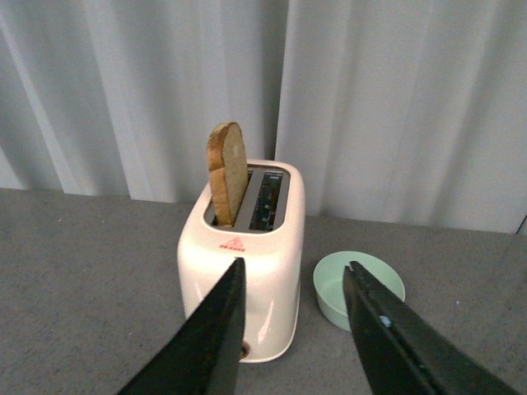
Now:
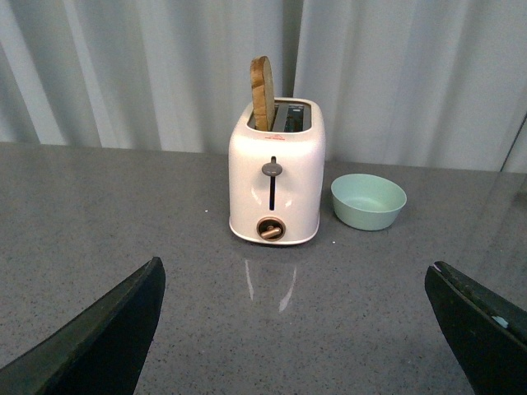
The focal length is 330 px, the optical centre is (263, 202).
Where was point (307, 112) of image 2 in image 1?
[285, 185]
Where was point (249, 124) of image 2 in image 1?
[205, 216]
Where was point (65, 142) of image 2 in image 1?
[22, 186]
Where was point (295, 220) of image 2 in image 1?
[261, 339]
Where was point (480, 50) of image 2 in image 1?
[498, 102]
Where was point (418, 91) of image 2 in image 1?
[423, 145]
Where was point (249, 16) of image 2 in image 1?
[221, 59]
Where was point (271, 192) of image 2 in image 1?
hidden
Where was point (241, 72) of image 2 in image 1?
[214, 120]
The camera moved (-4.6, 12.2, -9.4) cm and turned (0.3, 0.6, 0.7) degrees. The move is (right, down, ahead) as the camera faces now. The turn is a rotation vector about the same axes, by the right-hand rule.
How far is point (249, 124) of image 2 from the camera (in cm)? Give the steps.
Match in image 1: (205, 216)
Lens distortion: small
With the camera's turn undone = (205, 216) rotated by (-0.3, -0.6, -0.7) degrees = (202, 218)
Disparity in y = 218 − 124 = 94 px
Pixels from centre = 218 − 202 = 16 px
Depth = (focal length × move down − pixels from centre × move ahead) / disparity = (330 × 12.2 − 16 × (-9.4)) / 94 = (4026 − (-150.4)) / 94 = 4176.4 / 94 = 44.4 cm
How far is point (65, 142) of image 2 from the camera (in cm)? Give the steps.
Match in image 1: (22, 186)
Lens distortion: small
With the camera's turn undone = (22, 186) rotated by (-0.3, -0.6, -0.7) degrees = (17, 191)
Disparity in y = 191 − 142 = 49 px
Pixels from centre = 191 − 202 = -11 px
Depth = (focal length × move down − pixels from centre × move ahead) / disparity = (330 × 12.2 − (-11) × (-9.4)) / 49 = (4026 − 103.4) / 49 = 3922.6 / 49 = 80.1 cm
